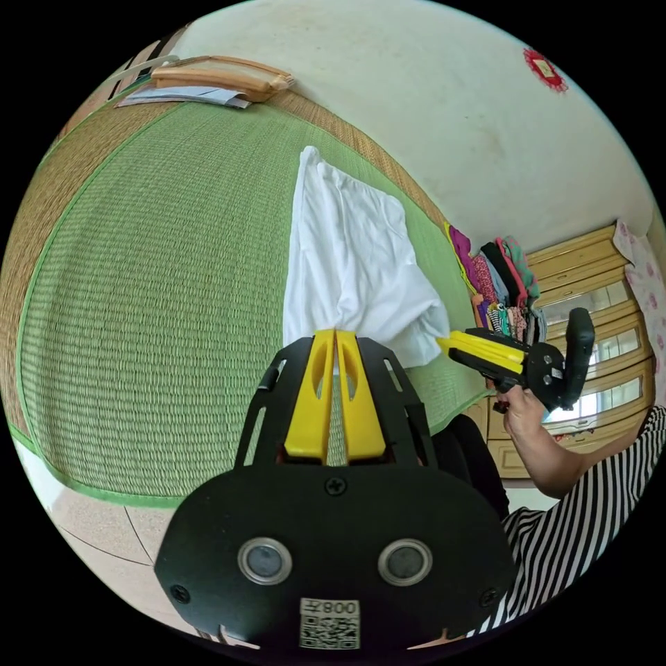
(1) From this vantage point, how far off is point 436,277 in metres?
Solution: Maybe 0.536 m.
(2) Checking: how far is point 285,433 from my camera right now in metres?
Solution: Approximately 0.067 m.
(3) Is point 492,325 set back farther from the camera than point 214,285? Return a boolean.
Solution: true
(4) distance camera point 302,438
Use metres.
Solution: It's about 0.065 m away.
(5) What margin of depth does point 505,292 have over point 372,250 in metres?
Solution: About 0.688 m.
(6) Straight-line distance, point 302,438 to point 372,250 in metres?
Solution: Straight line: 0.325 m.
